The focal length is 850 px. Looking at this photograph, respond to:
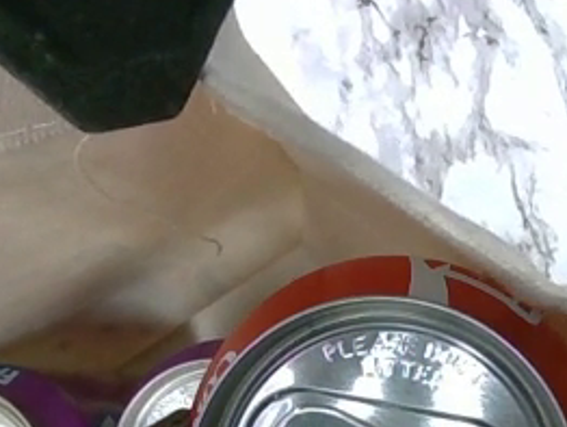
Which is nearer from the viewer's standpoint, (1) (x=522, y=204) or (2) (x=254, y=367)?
(2) (x=254, y=367)

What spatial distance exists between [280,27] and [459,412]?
0.924 ft

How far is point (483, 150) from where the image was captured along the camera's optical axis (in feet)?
1.126

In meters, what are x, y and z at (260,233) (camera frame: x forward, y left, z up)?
(0.300, 0.007, -0.007)

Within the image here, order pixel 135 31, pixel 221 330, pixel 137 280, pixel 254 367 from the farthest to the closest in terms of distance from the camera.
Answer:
pixel 221 330, pixel 137 280, pixel 254 367, pixel 135 31

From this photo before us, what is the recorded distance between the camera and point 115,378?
0.323 meters

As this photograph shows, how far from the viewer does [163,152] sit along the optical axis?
23.0 centimetres

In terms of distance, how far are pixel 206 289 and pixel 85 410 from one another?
0.252 feet

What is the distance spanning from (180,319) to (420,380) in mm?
231

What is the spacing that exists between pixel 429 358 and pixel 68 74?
5.7 cm

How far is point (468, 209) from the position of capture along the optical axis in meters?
0.339

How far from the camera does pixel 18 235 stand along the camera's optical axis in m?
0.230

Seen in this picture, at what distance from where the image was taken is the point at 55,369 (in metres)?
0.292

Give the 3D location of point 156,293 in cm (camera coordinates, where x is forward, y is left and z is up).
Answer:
(31.2, 4.4, -2.9)

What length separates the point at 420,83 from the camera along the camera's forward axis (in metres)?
0.354

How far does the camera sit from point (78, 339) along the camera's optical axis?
30.2 cm

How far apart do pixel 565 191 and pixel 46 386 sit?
20.6cm

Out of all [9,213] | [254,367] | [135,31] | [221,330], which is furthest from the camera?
[221,330]

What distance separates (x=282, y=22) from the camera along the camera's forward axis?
0.371 metres

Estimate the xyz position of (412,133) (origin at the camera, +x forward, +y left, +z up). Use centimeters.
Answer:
(35.1, -5.3, 3.3)

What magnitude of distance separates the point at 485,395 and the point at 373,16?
27.6 centimetres

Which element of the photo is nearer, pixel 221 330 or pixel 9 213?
pixel 9 213

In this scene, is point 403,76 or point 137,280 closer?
point 137,280
